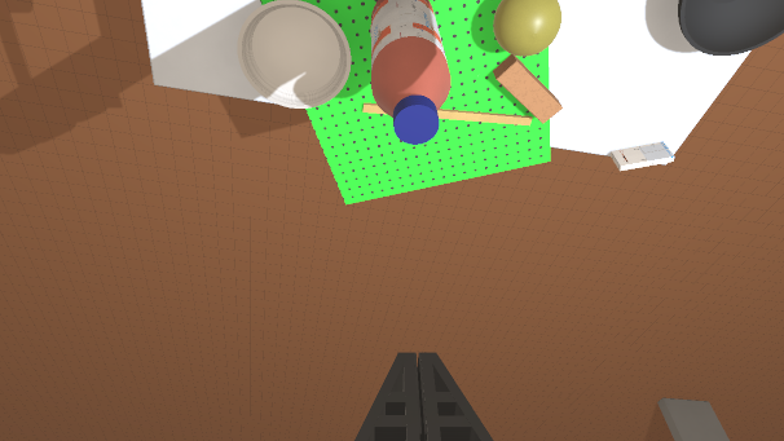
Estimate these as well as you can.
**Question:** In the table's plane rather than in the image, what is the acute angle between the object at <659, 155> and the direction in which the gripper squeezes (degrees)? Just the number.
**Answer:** 13

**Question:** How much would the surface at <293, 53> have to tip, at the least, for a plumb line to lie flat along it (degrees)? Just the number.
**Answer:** 90

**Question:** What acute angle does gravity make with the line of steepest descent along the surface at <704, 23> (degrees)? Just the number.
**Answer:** 53

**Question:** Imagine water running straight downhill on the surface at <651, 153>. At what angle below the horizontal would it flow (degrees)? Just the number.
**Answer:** 89

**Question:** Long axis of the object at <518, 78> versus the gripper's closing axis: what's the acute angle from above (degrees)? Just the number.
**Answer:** 41

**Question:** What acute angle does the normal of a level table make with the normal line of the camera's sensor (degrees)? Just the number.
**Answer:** 43

